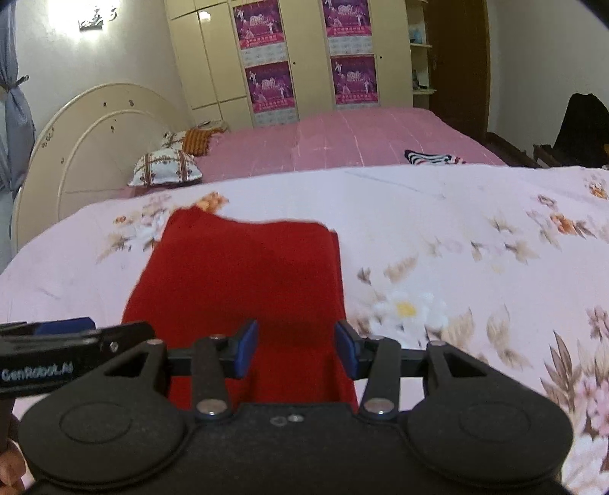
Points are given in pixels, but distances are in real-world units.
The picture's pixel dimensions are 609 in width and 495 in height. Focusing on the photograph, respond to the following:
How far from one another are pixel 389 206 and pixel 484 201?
0.164 meters

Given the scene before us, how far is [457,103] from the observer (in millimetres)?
2440

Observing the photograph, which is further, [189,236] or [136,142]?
[136,142]

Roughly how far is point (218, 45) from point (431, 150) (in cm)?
203.3

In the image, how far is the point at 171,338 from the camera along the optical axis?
211 millimetres

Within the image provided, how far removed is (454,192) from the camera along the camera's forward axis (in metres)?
0.391

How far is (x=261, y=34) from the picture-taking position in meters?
1.818

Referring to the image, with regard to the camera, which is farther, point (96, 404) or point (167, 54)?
point (167, 54)

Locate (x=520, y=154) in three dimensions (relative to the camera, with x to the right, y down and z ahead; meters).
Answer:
(2.429, -1.116, 2.156)

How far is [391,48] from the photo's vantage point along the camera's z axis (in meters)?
1.851

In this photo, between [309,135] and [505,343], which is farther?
[309,135]

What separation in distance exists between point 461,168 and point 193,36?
2535mm

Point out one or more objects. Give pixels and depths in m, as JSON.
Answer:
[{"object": "striped cloth", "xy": [432, 157], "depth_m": 1.017}, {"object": "pink bed", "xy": [362, 133], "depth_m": 1.335}, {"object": "red garment", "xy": [244, 278], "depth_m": 0.247}]

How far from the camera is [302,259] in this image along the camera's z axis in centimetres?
26.4

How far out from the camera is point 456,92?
236.4cm

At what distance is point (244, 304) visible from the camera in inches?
9.05

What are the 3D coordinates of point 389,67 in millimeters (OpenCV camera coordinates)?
(830, -1683, 1979)

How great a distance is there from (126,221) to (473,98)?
11.509 ft
